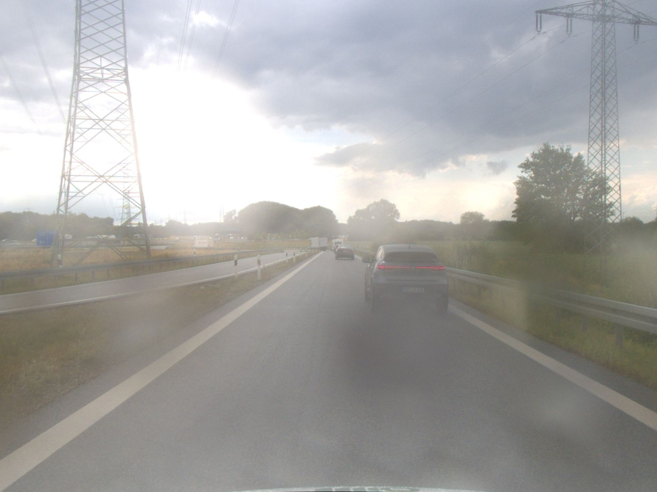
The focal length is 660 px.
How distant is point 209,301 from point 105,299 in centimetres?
325

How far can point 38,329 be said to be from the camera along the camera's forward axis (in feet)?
39.4

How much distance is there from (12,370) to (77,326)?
4.40 metres

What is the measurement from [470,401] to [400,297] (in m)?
7.42

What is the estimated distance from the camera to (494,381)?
24.5 feet

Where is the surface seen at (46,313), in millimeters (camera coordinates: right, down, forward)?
(-6267, 1422, 14773)

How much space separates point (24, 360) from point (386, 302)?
23.7ft

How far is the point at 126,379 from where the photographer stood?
7285 mm

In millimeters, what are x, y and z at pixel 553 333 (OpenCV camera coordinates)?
(3845, 1433, 11327)

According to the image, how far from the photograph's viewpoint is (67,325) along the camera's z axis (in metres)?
12.9

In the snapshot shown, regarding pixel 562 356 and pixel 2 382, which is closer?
pixel 2 382

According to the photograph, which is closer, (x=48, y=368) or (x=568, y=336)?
(x=48, y=368)

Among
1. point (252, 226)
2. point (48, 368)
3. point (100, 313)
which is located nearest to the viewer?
point (48, 368)

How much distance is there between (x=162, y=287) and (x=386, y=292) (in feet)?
38.4

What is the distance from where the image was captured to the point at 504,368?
8380mm

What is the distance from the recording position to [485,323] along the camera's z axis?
525 inches

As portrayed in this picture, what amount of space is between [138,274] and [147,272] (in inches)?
101

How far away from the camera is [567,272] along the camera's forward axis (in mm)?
18616

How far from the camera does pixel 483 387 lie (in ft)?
24.2

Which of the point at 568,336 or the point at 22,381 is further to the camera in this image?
the point at 568,336

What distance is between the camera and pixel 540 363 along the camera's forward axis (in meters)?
8.82

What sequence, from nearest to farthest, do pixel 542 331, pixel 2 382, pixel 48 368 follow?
1. pixel 2 382
2. pixel 48 368
3. pixel 542 331

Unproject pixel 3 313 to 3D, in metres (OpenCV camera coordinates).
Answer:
(-7.15, 1.41, 14.65)
